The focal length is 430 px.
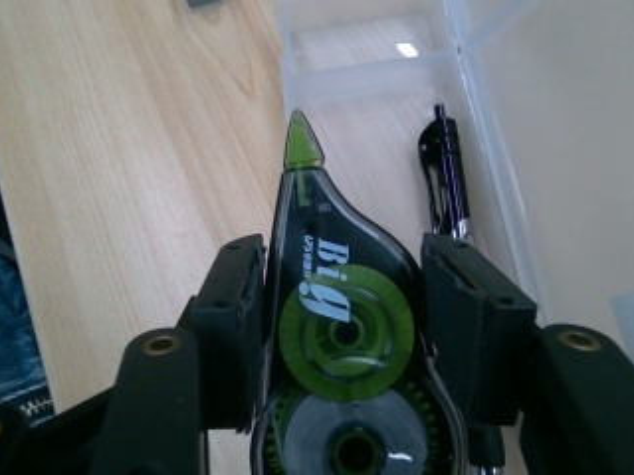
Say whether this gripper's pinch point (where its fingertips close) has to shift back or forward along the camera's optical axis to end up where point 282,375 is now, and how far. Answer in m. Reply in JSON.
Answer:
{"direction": "back", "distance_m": 0.024}

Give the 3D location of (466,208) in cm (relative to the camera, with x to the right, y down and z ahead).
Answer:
(5.7, -1.1, 16.5)

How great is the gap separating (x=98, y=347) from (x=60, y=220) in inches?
2.38

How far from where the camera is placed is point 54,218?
18.8 centimetres

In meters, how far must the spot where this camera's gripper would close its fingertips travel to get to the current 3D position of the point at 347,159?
0.08

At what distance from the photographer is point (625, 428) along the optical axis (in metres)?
0.05

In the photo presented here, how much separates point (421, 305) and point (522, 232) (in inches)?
3.76

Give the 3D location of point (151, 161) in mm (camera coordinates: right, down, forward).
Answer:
(-75, -34, 192)

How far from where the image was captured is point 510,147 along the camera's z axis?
0.18m

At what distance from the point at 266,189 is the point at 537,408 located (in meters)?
0.14

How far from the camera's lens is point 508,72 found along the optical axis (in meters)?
0.19

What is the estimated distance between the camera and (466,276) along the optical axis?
0.08 m

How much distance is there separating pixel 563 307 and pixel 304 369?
0.379 ft

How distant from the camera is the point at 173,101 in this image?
200mm

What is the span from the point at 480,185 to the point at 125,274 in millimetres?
150

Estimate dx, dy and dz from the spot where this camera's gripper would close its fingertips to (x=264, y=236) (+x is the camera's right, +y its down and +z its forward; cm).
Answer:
(-2.8, -0.7, 6.4)

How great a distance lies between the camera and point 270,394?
0.09 m

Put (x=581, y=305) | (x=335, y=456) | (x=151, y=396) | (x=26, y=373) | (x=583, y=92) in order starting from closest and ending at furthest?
(x=151, y=396), (x=335, y=456), (x=581, y=305), (x=583, y=92), (x=26, y=373)

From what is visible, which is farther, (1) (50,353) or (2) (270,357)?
(1) (50,353)

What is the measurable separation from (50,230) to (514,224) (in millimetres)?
195

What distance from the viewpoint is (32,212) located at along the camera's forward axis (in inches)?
7.46

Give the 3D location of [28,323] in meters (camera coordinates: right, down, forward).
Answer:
(-0.146, 0.044, 0.213)

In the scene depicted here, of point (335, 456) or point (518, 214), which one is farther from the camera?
point (518, 214)

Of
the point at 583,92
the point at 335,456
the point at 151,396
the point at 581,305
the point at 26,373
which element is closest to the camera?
the point at 151,396

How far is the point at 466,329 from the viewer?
0.08m

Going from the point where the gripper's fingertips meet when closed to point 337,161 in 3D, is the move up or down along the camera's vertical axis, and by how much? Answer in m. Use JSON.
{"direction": "up", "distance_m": 0.039}

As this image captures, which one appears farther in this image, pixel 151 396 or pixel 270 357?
pixel 270 357
